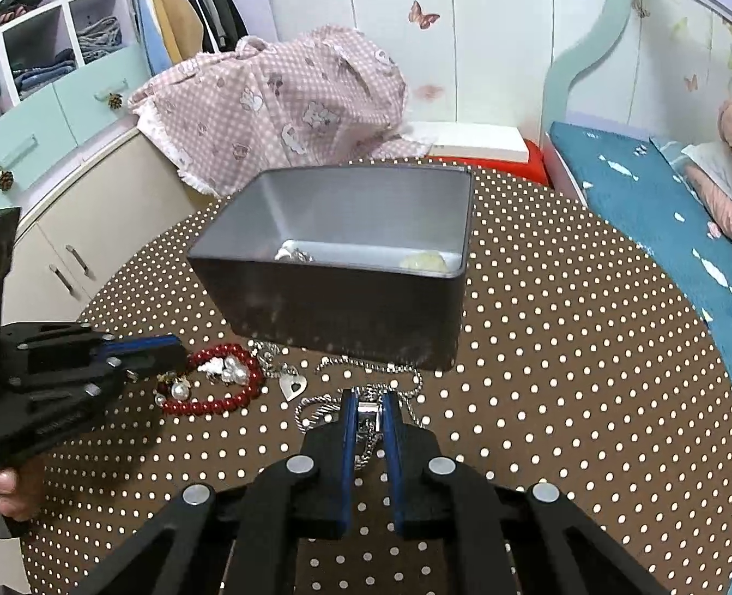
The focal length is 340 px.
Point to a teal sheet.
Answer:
(695, 268)

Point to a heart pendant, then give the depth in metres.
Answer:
(293, 386), 0.176 metres

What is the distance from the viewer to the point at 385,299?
5.53 inches

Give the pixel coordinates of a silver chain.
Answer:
[370, 408]

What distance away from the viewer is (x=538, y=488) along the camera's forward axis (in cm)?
6.6

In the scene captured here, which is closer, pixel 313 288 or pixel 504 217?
pixel 313 288

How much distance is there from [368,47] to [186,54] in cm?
62.9

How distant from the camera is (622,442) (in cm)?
12.2

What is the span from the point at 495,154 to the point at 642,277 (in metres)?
1.039

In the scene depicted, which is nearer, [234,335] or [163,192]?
[234,335]

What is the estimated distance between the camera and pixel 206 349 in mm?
199

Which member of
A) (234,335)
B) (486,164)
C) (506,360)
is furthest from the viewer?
(486,164)

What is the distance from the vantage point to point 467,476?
2.84 inches

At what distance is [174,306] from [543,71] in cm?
147.6

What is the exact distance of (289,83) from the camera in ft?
2.322

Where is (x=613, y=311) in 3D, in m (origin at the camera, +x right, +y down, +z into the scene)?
(0.161, 0.006, 0.176)

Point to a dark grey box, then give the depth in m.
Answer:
(346, 295), 0.145 m

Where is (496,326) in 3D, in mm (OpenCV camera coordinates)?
(75, 16, 184)

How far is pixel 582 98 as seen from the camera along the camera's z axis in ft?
3.258

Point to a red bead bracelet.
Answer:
(216, 404)

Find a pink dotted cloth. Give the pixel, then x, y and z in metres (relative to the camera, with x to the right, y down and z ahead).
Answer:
(281, 104), at (-0.207, -0.478, 0.714)

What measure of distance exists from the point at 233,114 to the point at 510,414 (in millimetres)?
857

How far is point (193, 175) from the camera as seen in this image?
860mm
